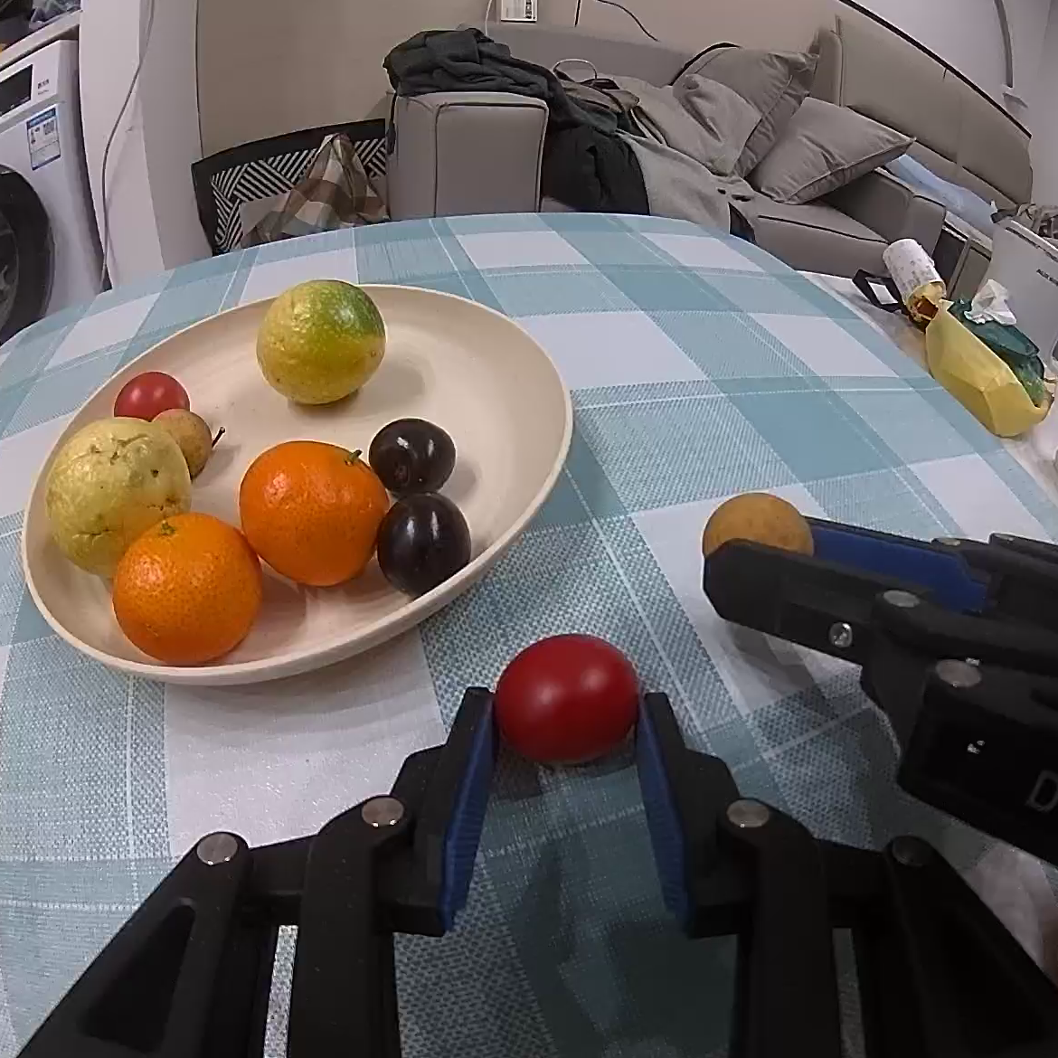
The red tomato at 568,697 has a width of 3 cm.
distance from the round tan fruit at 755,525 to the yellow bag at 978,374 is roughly 52 cm
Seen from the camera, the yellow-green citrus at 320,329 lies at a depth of 16 cm.
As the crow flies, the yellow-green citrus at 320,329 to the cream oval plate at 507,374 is 7 cm.
